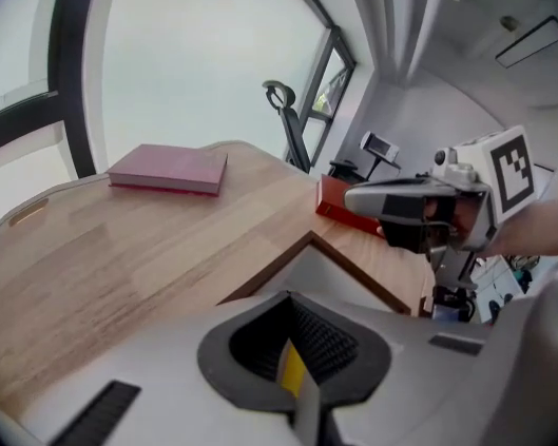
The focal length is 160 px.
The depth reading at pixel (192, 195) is 28 cm.
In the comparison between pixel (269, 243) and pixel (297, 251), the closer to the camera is pixel (297, 251).
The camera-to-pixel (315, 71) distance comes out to 111 cm.
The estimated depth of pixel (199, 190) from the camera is 29 cm.
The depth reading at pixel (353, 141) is 245 cm.
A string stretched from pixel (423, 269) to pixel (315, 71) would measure 175 cm.
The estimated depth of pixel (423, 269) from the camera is 30 cm.
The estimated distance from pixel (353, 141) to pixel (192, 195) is 297 cm.
